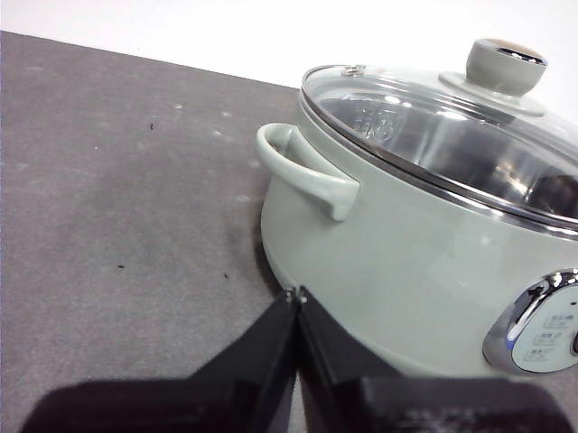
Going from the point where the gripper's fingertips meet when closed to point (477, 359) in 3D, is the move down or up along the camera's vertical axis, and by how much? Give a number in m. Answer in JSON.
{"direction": "down", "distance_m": 0.049}

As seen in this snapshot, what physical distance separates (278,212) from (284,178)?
0.071 m

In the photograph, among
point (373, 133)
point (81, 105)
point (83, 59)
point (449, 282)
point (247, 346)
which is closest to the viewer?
point (247, 346)

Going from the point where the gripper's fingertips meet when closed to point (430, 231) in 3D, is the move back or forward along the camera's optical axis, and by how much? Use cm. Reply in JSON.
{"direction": "forward", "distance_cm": 6.9}

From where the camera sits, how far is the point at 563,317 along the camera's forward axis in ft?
0.679

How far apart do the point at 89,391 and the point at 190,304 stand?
23.1 cm

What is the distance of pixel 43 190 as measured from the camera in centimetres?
34.1

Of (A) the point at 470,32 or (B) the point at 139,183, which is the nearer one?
(B) the point at 139,183

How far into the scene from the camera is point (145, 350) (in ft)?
0.797

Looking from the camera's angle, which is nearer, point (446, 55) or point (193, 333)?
point (193, 333)

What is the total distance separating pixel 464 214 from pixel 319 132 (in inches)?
3.57

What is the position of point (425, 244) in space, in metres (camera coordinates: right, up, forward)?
(0.065, -0.014, 0.205)

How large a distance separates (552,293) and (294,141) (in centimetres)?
15.9

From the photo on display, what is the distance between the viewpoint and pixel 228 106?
23.77 inches

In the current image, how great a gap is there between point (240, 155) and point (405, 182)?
0.312 m

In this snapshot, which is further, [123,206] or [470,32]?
[470,32]

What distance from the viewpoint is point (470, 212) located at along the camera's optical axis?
0.192m

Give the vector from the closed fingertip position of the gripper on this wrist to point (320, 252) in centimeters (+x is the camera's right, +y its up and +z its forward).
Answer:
(1.5, 0.6, 11.3)

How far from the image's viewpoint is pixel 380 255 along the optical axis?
219mm

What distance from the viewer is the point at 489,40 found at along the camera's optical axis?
26.0 centimetres

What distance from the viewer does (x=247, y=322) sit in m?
0.278

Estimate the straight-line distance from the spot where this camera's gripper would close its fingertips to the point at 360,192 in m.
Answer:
0.098

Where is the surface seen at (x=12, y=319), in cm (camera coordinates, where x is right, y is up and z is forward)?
(-16.4, -6.0, 23.8)

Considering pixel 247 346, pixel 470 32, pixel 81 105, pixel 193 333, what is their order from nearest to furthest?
pixel 247 346, pixel 193 333, pixel 81 105, pixel 470 32

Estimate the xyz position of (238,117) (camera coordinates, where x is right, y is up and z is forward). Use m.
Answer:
(-0.081, 0.141, 0.580)

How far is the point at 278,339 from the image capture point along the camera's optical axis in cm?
9.4

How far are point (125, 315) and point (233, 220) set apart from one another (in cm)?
13.6
